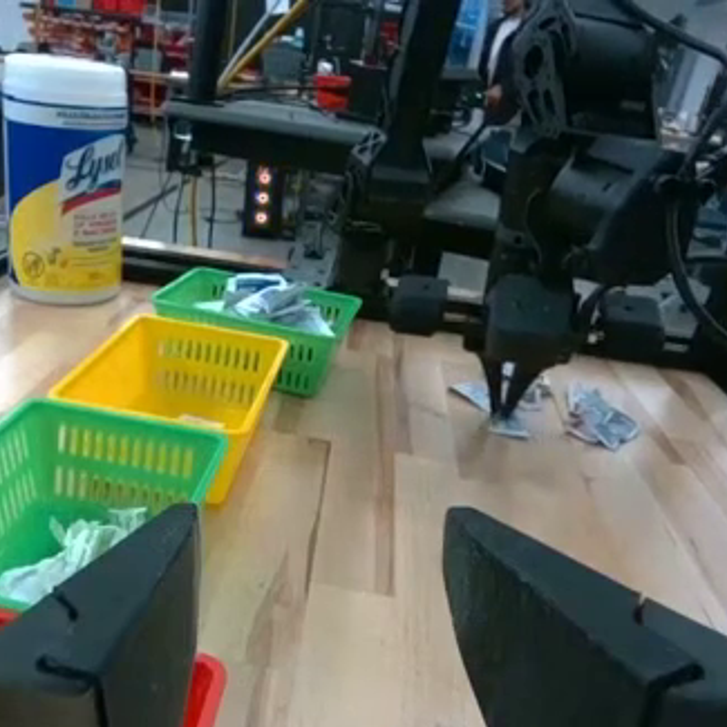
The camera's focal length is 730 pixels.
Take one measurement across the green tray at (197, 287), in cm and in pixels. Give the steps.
Actual size ≈ 15.7 cm
Edges: (156, 312), (336, 348)
Size in the image = √((336 - 156)² + (348 - 312)²) = 184 px
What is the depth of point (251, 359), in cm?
53.0
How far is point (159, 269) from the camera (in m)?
0.823
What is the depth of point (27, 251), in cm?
71.0
